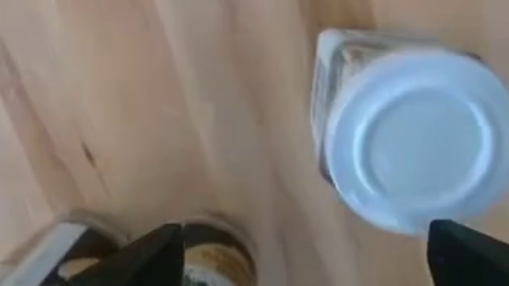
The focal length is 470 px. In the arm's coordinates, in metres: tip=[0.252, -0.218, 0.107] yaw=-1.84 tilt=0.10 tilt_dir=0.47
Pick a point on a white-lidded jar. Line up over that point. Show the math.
White-lidded jar: at (417, 123)
Going straight down, the gripper lands at: (297, 132)
Gap right in the picture ≈ 0.027 m
Gap up in the picture ≈ 0.026 m
Picture right, in the arm's axes = (cos(yaw), sin(yaw)) = (cos(-1.84), sin(-1.84)) = (-0.266, -0.964)
Picture up, in the arm's axes = (-sin(yaw), cos(yaw)) = (0.964, -0.266)
Move = gap right · picture right + gap up · picture up = 0.027 · (-0.266, -0.964) + 0.026 · (0.964, -0.266) = (0.018, -0.033) m
New position = tip + move = (0.252, -0.218) + (0.018, -0.033) = (0.270, -0.251) m
Length of the move = √(0.018² + (-0.033)²) = 0.038 m
Lined up already (within 0.02 m)? 0.038 ≥ 0.02, so no
